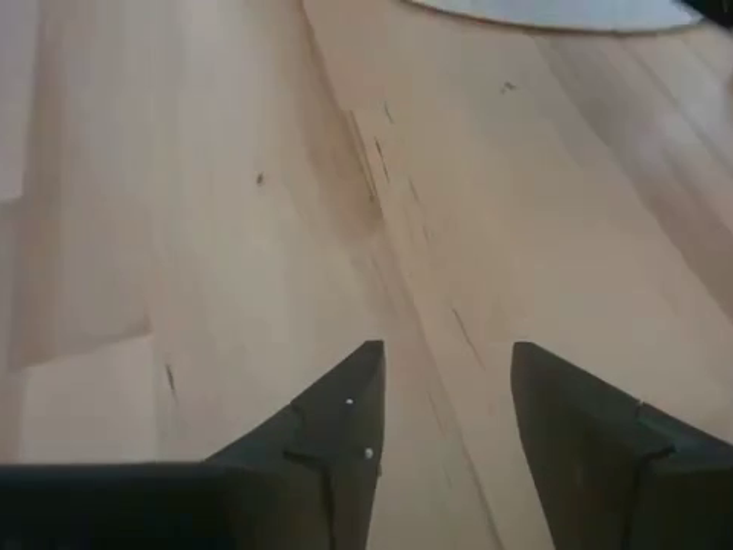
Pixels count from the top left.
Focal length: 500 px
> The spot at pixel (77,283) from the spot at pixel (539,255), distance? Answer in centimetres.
approximately 17 cm
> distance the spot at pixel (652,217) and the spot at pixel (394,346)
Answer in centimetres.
approximately 12 cm
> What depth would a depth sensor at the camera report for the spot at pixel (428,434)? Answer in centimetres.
approximately 16 cm
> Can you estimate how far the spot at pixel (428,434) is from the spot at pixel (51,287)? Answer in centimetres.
approximately 15 cm
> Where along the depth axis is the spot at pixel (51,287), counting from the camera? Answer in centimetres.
approximately 19 cm
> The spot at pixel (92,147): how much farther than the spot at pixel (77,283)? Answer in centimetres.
approximately 4 cm
